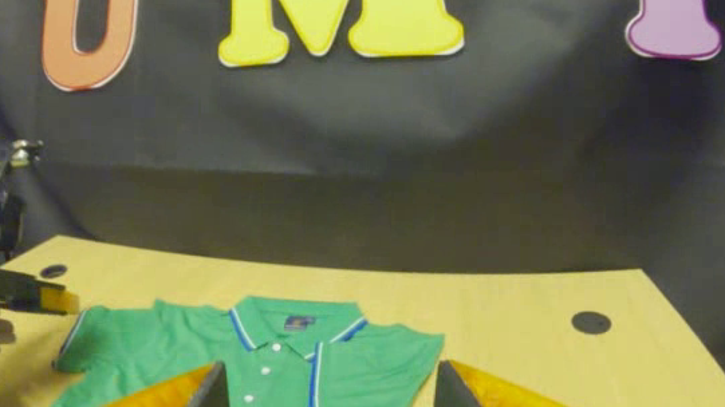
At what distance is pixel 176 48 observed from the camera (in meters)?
0.574

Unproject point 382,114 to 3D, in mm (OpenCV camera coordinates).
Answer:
(27, -129, 540)

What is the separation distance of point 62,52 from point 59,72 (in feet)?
0.147

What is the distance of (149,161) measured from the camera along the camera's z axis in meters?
0.634

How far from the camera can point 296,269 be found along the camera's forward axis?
0.659 meters

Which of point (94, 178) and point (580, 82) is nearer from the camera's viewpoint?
point (580, 82)

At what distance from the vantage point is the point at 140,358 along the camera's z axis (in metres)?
0.416

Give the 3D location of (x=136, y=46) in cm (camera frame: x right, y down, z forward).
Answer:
(-36.4, -28.8, 58.5)

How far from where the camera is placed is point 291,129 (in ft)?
1.875

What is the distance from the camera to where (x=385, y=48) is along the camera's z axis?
20.20 inches

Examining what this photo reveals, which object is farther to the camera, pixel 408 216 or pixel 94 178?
pixel 94 178

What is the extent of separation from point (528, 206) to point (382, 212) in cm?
20.4

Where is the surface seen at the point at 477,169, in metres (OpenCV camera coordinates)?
(0.151, -0.049, 0.546)

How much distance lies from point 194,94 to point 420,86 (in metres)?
0.329

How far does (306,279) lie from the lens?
632 mm

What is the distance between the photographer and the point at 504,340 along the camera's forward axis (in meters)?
0.470

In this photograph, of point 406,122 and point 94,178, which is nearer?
point 406,122

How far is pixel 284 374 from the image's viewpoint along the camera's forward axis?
1.374 feet

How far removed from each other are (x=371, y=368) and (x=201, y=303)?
26.9 centimetres

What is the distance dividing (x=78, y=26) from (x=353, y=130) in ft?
1.859

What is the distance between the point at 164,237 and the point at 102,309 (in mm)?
218
